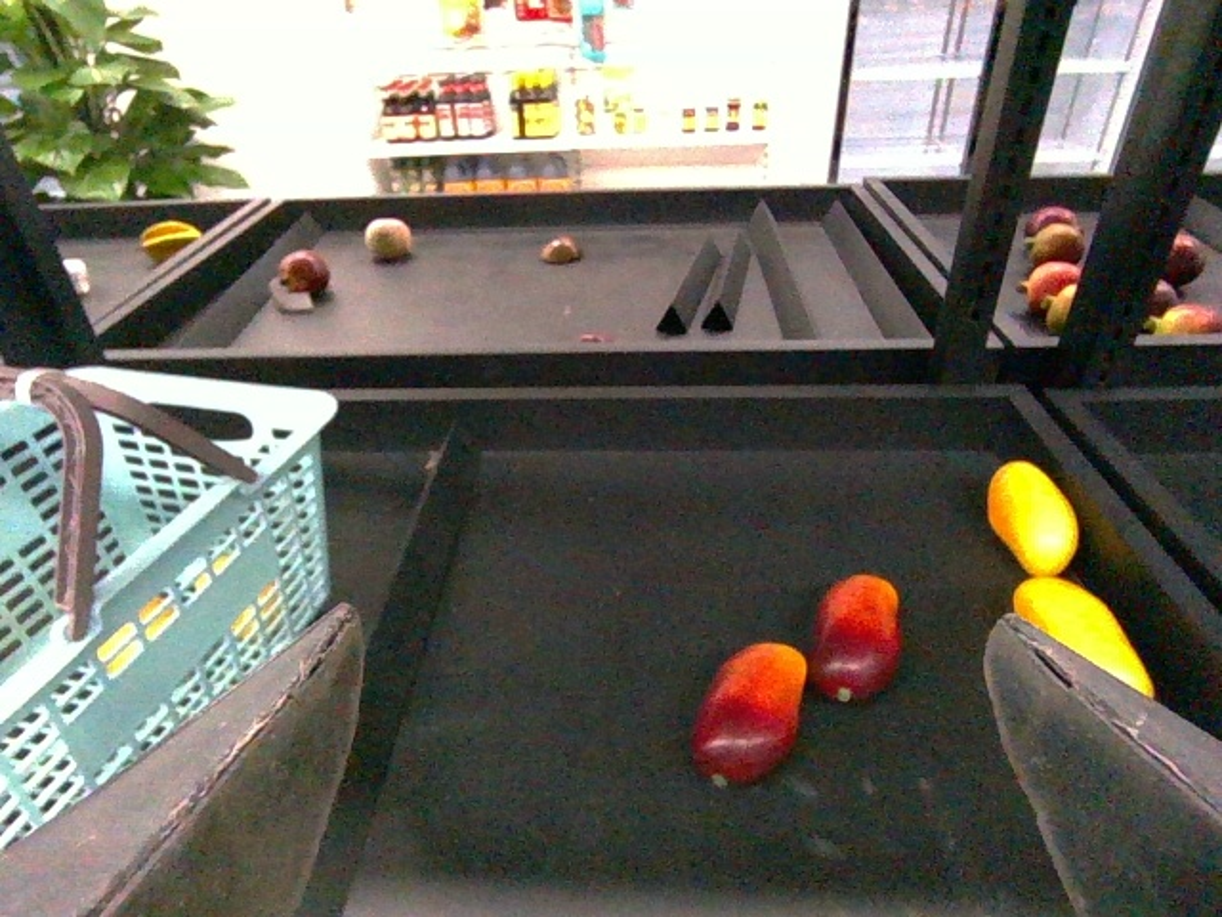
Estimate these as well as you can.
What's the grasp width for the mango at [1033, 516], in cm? 6.7 cm, roughly.
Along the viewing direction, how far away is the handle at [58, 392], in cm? I'd estimate 34.7 cm.
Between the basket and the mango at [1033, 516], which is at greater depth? The mango, it's more distant.
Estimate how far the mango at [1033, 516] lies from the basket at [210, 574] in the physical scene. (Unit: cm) Estimated: 65.0 cm.
